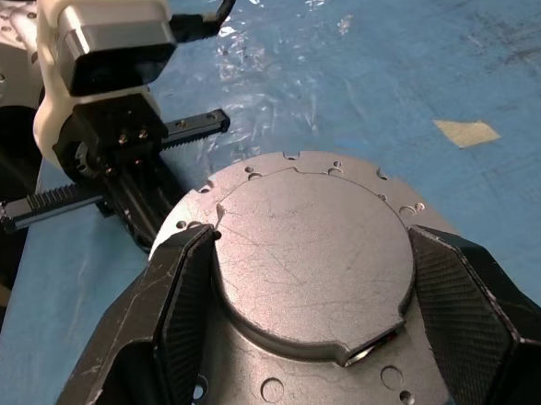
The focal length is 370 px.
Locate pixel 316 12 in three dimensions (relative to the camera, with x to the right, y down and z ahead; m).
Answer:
(0.042, -0.171, 0.323)

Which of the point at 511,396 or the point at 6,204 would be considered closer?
the point at 511,396

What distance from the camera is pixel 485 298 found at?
6.8 centimetres

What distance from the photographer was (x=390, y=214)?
102mm

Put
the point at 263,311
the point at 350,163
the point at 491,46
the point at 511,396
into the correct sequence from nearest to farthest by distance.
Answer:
the point at 511,396 < the point at 263,311 < the point at 350,163 < the point at 491,46

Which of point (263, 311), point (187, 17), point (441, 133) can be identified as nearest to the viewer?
point (263, 311)

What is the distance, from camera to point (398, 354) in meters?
0.084

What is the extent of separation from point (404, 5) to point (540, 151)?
0.598ft

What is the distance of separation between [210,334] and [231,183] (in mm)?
49

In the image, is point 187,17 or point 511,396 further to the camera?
point 187,17

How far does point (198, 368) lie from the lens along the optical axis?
0.084 meters

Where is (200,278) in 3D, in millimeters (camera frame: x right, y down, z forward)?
(-17, 18, 88)

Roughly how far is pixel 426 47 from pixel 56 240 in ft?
0.933

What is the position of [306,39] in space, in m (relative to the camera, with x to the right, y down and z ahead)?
(0.030, -0.137, 0.302)

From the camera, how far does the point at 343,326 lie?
83mm

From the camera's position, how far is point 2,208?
16.0 centimetres

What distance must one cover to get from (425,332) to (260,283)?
42 mm

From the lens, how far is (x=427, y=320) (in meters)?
0.088

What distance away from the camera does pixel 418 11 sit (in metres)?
0.292

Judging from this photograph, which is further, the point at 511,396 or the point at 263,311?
the point at 263,311

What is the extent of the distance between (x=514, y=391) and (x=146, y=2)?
0.516 ft

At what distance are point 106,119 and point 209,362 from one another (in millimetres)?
125

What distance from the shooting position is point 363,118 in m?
0.231
